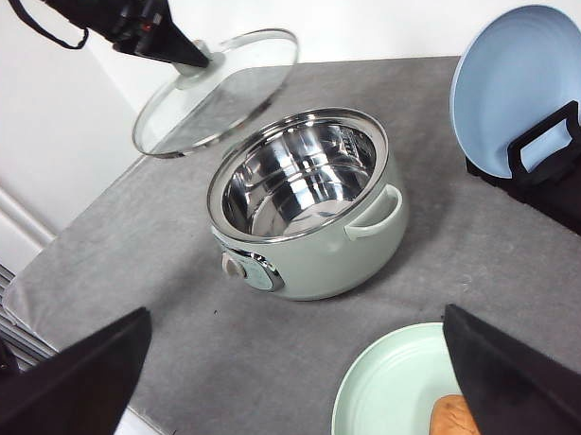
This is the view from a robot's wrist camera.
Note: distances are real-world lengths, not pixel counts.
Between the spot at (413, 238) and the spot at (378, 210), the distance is 4.7 in.
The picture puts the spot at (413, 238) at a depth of 21.7 in.
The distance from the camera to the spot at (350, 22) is 34.7 in.
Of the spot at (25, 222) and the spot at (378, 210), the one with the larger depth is the spot at (25, 222).
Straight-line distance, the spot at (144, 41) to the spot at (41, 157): 44.0 in.
